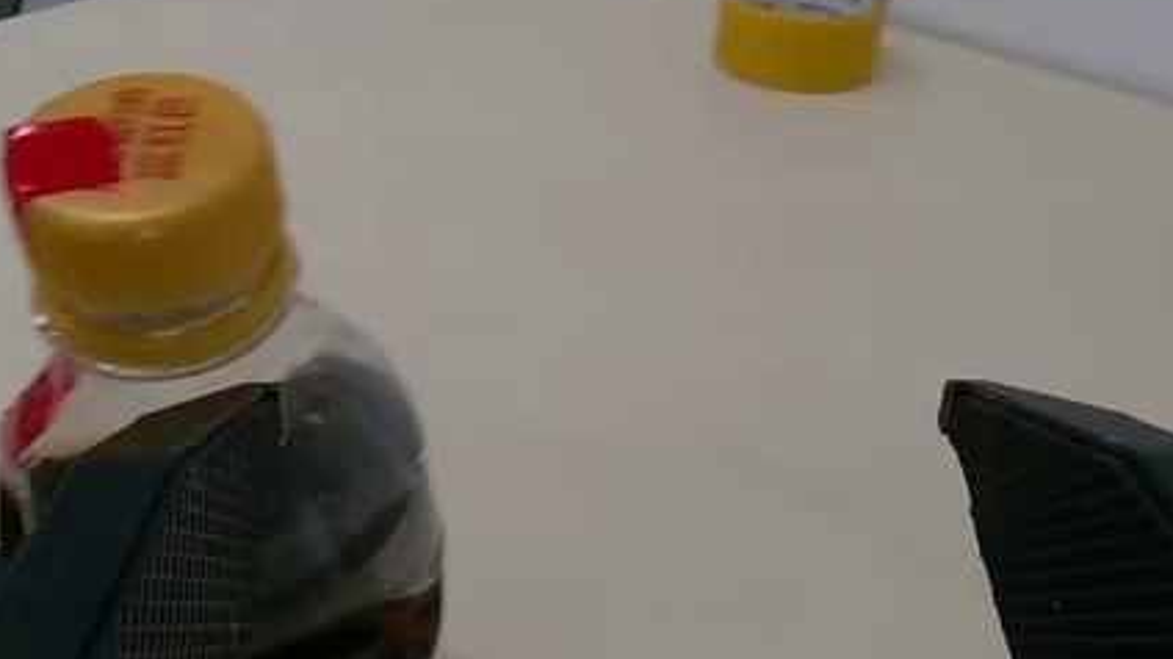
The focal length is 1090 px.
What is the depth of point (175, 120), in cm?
12.8
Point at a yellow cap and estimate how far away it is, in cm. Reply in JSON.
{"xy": [164, 269], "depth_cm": 11.8}
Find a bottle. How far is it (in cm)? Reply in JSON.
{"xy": [145, 195], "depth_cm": 11.7}
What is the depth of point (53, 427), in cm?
13.1
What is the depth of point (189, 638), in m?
0.08
